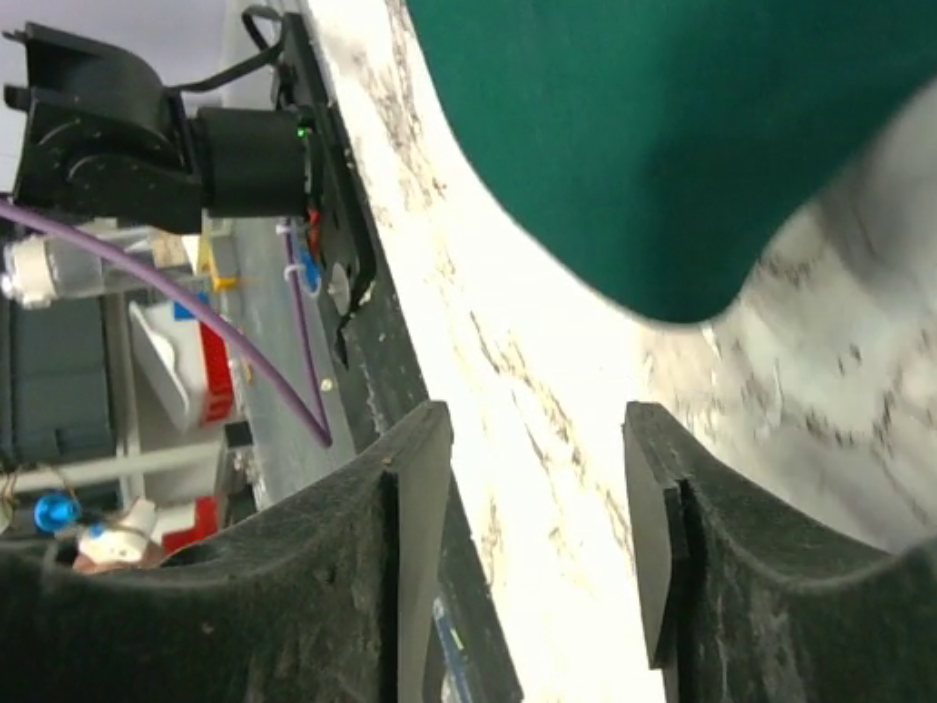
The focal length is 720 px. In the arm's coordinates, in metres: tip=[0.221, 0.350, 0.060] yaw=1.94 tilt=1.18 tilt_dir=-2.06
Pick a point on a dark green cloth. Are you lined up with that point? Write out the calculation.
Dark green cloth: pixel (661, 59)
Going straight down, the gripper lands at: (699, 388)
Gap right in the picture ≈ 0.056 m (measured in the arm's xy plane; from this camera angle, the point appears left of the landing spot)
Gap up in the picture ≈ 0.057 m
Picture right, in the arm's axes = (cos(yaw), sin(yaw)) = (cos(1.94), sin(1.94)) = (-0.361, 0.933)
Picture up, in the arm's axes = (-sin(yaw), cos(yaw)) = (-0.933, -0.361)
Move = gap right × picture right + gap up × picture up = 0.056 × (-0.361, 0.933) + 0.057 × (-0.933, -0.361) = (-0.073, 0.032) m
Goal = tip + move = (0.221, 0.350) + (-0.073, 0.032) = (0.148, 0.382) m
Length of the move = √((-0.073)² + 0.032²) = 0.080 m
Lined up (within 0.02 m)? 0.080 ≥ 0.02, so no
